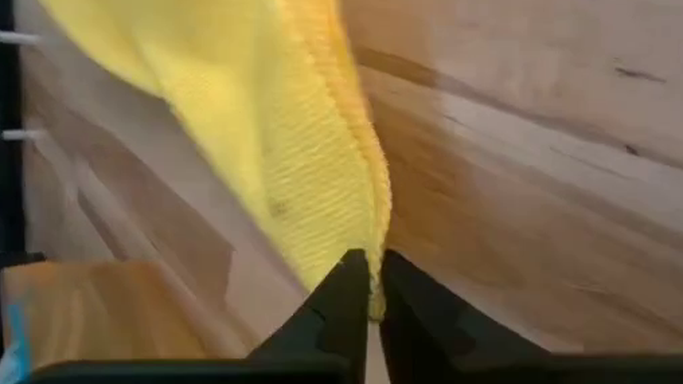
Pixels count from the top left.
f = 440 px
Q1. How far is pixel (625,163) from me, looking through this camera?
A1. Approx. 0.084 m

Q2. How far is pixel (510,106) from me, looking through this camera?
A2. Approx. 0.099 m

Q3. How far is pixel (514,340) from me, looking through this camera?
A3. Approx. 0.063 m

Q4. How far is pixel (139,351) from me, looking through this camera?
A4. Approx. 0.205 m

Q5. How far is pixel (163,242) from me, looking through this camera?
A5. Approx. 0.243 m

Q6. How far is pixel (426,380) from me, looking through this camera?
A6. Approx. 0.065 m

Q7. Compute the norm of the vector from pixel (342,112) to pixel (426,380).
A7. Approx. 0.073 m

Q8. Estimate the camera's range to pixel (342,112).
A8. Approx. 0.117 m

